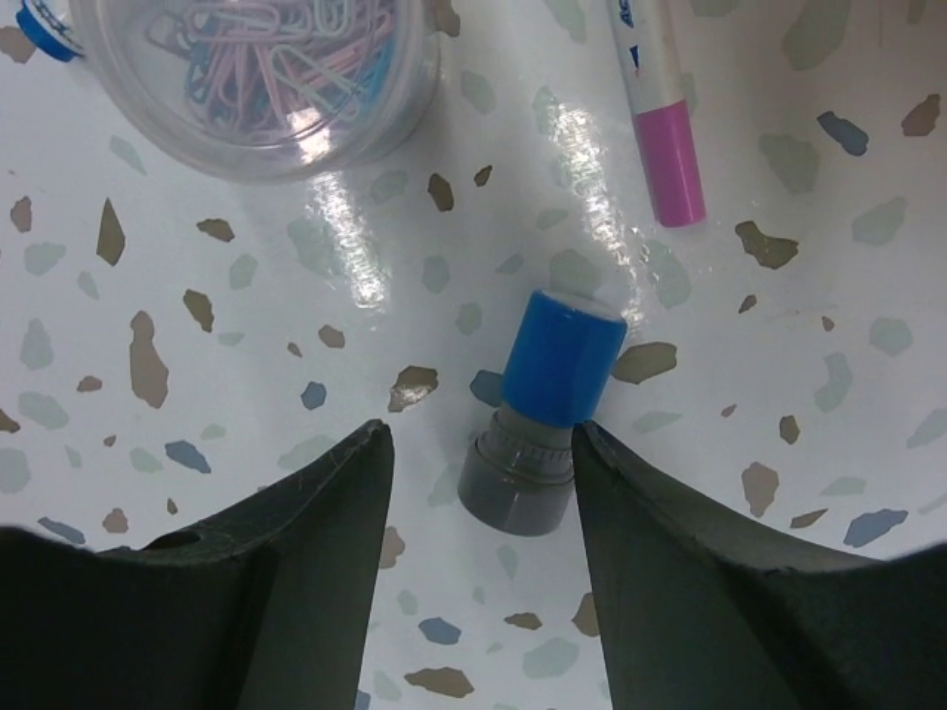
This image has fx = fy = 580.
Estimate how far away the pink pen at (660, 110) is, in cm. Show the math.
Real size: about 1.3 cm
Opposite edges: (633, 115), (686, 106)
Apparent size = sqrt((686 - 633)^2 + (115 - 106)^2) = 54 px
Depth = focal length * real size / apparent size = 580 * 1.3 / 54 = 14.0 cm
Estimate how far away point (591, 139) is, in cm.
15.5
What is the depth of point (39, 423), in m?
0.187
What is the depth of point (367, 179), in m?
0.159
